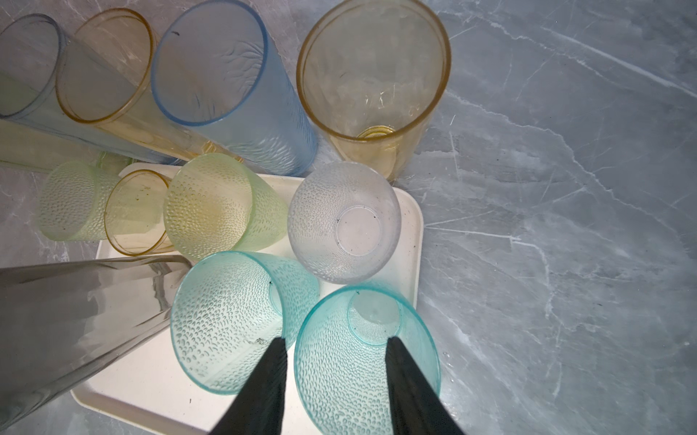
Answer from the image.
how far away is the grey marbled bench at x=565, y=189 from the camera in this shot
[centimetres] 22.9
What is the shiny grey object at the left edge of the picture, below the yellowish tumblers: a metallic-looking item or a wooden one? A metallic-looking item
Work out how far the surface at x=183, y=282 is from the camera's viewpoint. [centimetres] 16.0
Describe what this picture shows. Clear, blue, amber, green and turquoise tumblers stand on and around a pale tray on a grey marbled surface, with a shiny metallic object at the left and two dark gripper fingers at the bottom.
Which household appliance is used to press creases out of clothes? An iron
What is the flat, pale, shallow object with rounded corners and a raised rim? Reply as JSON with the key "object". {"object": "tray"}
